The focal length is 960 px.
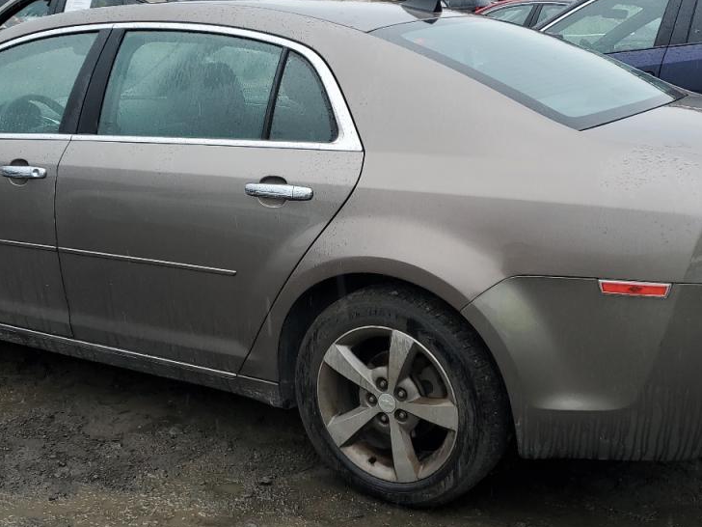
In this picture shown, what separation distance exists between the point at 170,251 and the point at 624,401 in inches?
63.4

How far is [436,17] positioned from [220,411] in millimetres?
1792

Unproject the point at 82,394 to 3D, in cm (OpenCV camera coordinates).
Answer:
(-117, 57, 413)

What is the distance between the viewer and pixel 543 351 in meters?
2.74

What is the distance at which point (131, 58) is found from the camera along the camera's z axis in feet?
12.0

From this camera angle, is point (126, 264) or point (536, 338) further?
point (126, 264)

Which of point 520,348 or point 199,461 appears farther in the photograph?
point 199,461

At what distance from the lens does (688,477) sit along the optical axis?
3340 mm

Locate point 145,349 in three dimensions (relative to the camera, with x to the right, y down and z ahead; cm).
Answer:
(-78, 33, 359)

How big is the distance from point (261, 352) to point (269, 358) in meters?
0.03

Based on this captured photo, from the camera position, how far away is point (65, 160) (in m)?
3.62

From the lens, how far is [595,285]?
2.65m

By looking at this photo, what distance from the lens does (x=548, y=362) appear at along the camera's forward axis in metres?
2.75

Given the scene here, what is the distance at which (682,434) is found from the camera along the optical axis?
2.71 m

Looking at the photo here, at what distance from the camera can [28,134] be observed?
3783 mm

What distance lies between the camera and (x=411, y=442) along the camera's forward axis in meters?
3.07

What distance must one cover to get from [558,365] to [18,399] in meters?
2.44

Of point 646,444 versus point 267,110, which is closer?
point 646,444

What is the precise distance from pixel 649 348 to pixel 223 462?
5.36 ft

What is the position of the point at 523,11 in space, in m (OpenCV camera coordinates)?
(2.33, -3.41, 13.08)

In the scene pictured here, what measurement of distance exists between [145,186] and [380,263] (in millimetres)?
989
